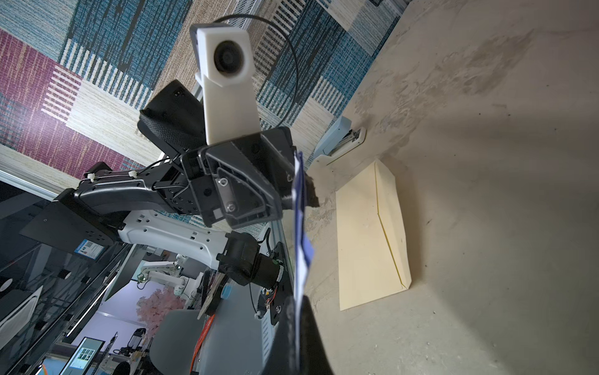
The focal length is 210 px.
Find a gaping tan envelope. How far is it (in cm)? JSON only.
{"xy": [371, 233], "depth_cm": 32.3}
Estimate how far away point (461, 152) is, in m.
0.259
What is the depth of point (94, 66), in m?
0.579
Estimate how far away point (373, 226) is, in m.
0.326
